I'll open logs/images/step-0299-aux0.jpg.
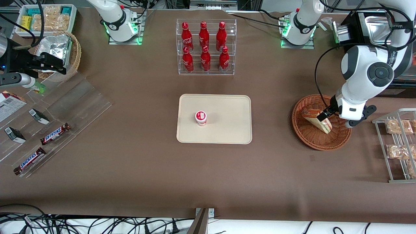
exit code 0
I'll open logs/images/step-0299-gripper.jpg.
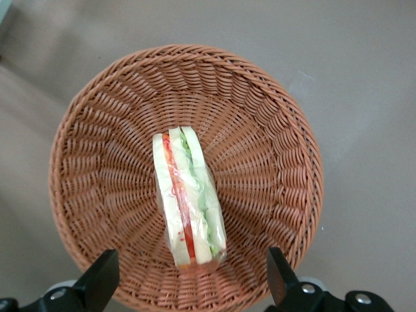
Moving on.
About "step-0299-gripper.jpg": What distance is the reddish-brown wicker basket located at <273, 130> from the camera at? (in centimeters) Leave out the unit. 28.4
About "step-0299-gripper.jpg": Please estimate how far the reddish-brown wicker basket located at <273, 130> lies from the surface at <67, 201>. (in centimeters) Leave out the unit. 24.7
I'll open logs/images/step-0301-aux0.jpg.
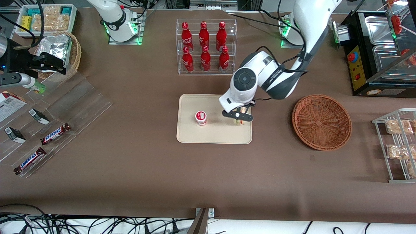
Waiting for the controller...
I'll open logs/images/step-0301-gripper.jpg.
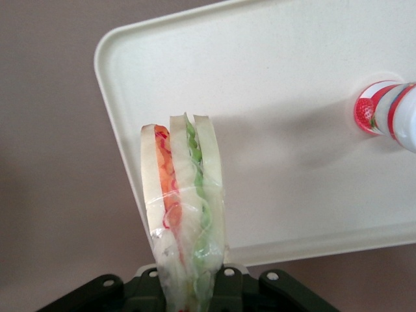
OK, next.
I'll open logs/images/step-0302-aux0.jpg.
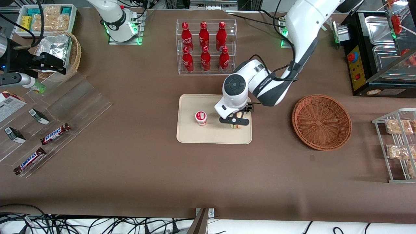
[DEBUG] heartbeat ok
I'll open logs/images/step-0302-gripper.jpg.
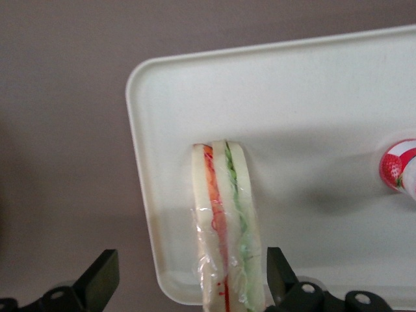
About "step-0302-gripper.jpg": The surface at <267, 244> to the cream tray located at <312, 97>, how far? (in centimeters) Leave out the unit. 15.3
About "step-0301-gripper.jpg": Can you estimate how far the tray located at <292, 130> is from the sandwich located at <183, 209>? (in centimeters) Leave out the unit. 16.2
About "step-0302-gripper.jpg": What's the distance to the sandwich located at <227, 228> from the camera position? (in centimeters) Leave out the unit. 18.2
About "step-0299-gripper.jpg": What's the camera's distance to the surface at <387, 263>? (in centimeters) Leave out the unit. 31.0
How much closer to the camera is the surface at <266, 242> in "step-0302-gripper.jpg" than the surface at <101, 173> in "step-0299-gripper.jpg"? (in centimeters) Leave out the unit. 5.4
